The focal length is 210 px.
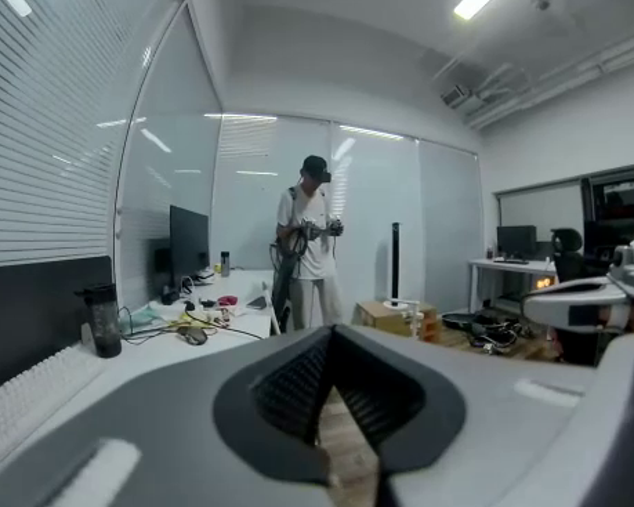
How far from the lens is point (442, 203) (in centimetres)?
243.4

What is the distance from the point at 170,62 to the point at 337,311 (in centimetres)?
192.5

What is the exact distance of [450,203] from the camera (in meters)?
2.477

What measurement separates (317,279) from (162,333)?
3.562 feet

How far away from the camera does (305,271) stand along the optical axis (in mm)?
1493

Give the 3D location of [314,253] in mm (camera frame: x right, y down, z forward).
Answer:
(-20, 1, 1509)

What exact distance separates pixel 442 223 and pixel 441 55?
2.526 m

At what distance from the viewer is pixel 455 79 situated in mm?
2248

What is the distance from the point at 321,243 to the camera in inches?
60.79

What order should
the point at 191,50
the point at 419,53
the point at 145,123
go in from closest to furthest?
the point at 145,123 → the point at 191,50 → the point at 419,53

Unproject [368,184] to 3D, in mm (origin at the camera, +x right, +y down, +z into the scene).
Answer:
(557, -745, 2134)

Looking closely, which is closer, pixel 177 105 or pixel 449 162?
pixel 177 105

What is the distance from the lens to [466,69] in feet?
6.627

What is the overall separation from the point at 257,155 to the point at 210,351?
70.73 inches

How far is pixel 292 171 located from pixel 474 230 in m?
2.738

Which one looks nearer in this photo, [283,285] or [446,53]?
[283,285]

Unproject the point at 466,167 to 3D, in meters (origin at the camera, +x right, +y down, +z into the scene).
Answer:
(2.253, -1.238, 2.547)

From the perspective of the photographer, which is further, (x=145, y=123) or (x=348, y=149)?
(x=348, y=149)

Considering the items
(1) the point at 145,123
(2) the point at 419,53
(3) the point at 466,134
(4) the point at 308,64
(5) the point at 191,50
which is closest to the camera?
(1) the point at 145,123

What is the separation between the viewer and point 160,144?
2.711ft

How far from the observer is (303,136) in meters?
1.917

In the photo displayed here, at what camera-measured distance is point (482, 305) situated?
272.3 cm

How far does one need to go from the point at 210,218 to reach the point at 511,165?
164.24 inches
